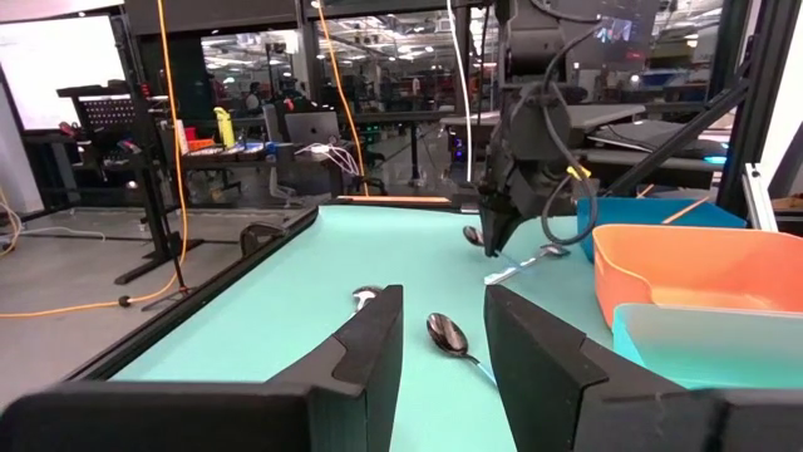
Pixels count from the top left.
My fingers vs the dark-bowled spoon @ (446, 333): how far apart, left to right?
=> Right 2.9 cm.
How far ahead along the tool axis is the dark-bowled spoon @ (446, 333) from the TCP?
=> Approx. 24.3 cm.
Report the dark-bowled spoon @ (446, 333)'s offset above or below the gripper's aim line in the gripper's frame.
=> Down 17.5 cm.
